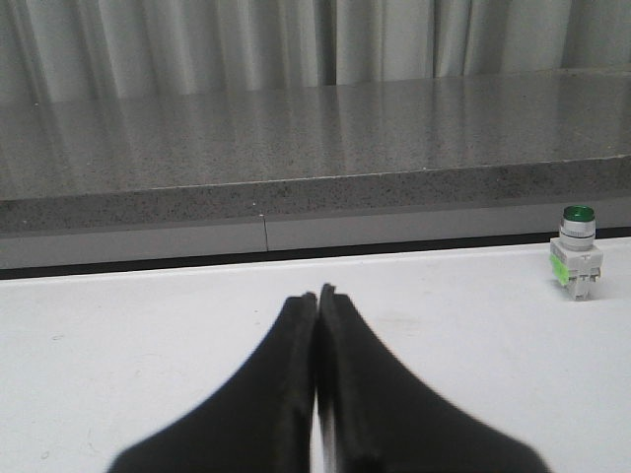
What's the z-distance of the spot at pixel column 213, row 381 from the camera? 37.5 cm
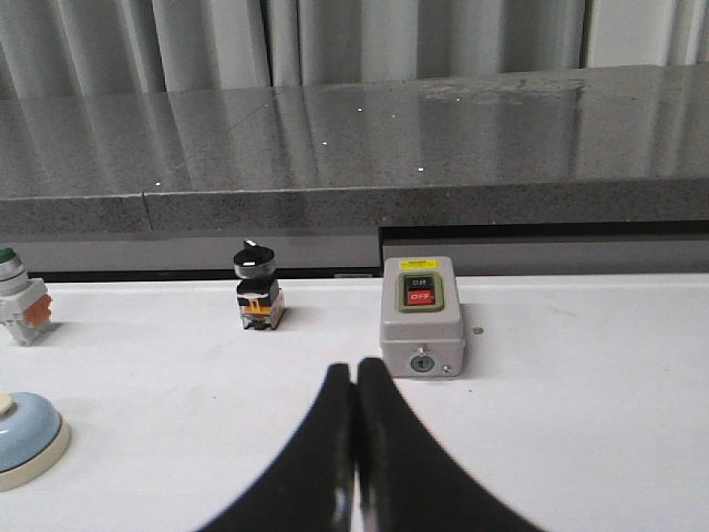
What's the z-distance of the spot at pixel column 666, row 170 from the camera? 46.9 cm
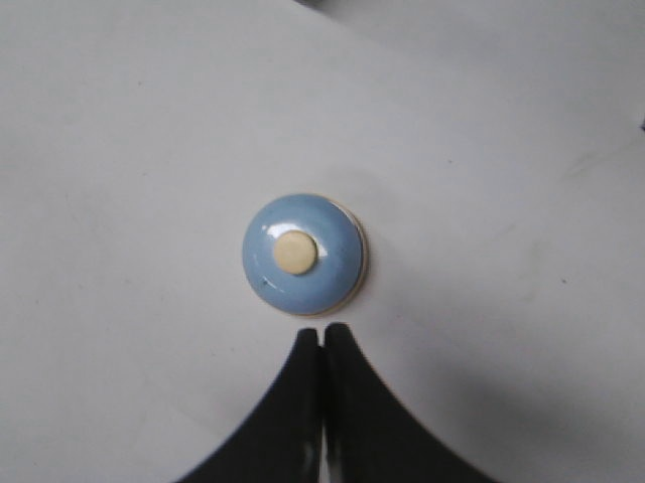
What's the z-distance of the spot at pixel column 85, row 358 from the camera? 27.0 cm
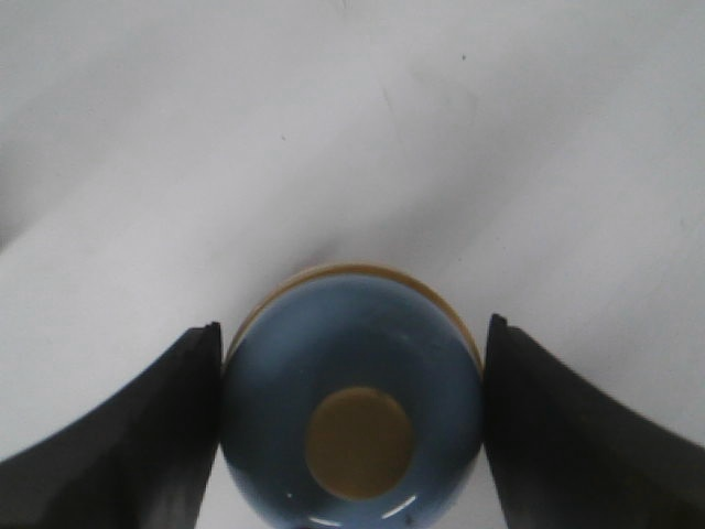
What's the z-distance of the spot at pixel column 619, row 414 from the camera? 8.0 cm
